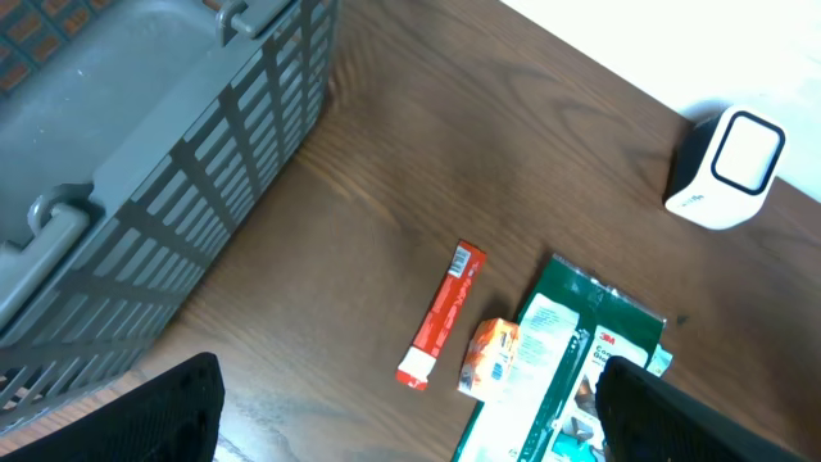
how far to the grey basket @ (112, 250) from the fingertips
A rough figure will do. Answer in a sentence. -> The gap between the jaw tips and the grey basket @ (112, 250) is about 18 cm.
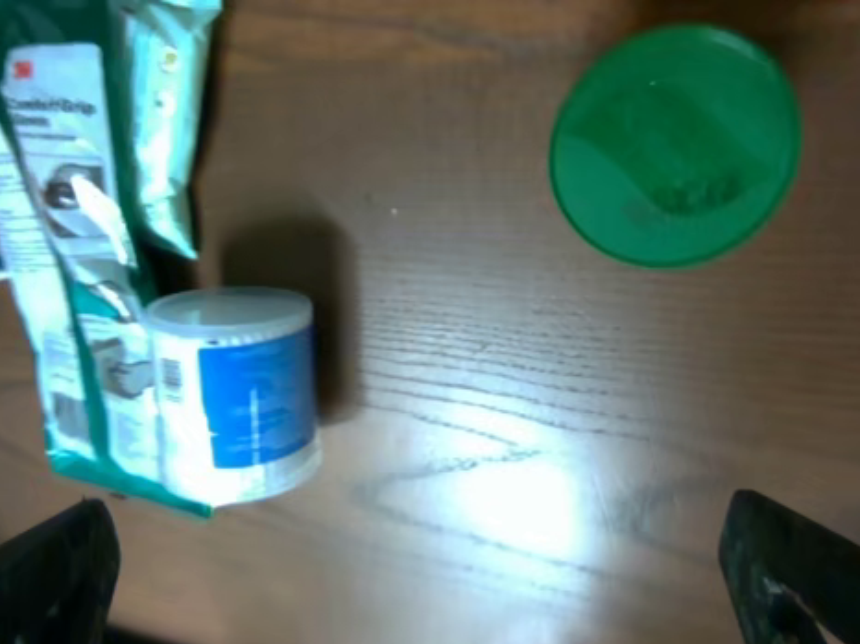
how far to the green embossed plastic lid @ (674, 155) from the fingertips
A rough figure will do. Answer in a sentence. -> The gap between the jaw tips and the green embossed plastic lid @ (674, 155) is about 13 cm.
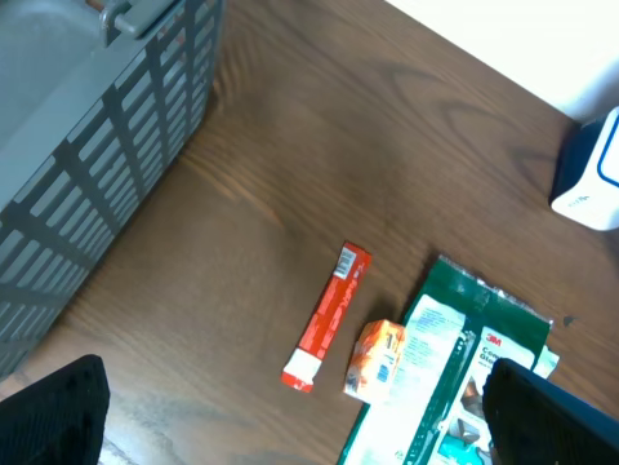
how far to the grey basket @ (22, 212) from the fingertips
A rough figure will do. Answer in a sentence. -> The gap between the jaw tips and the grey basket @ (22, 212) is about 18 cm.
